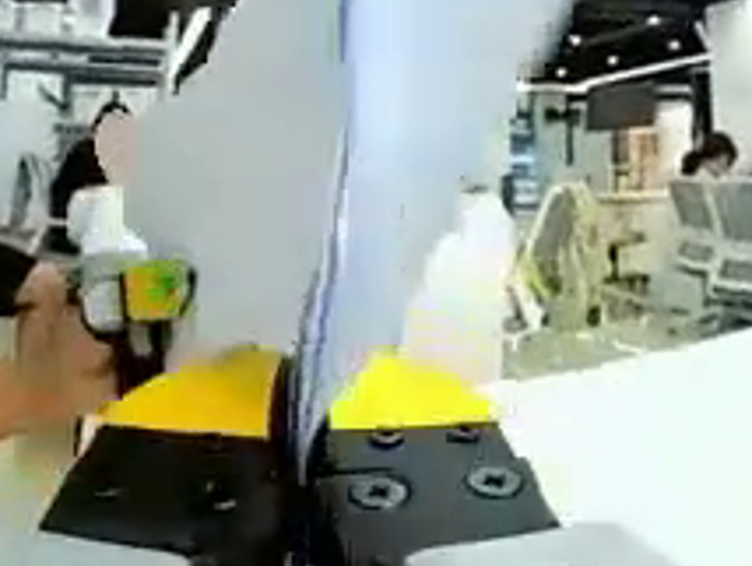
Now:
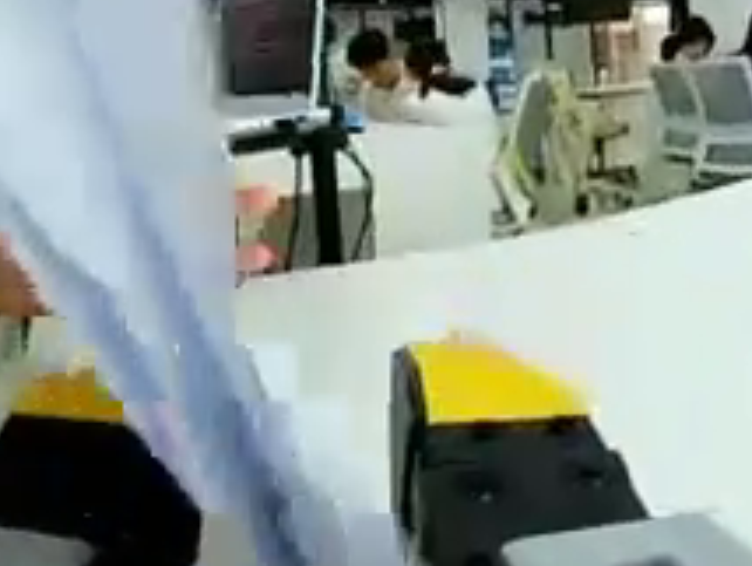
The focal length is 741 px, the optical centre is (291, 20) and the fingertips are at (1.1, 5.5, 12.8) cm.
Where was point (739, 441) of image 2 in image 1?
[744, 553]
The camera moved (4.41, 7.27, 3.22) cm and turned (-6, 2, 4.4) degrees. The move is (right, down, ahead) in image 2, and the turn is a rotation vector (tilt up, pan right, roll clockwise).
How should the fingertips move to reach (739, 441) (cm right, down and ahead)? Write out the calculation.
Match in image 1: (744, 553)
Lens distortion: too large to triangulate
Depth by eye ≈ 24.6 cm
Right of the camera ≈ 20.0 cm
Down from the camera ≈ 18.8 cm
From the fingertips = (right, down, depth) - fingertips = (20.0, 18.8, 24.6) - (1.1, 5.5, 12.8) = (18.9, 13.3, 11.8) cm
Would the fingertips close on that exact spot? no
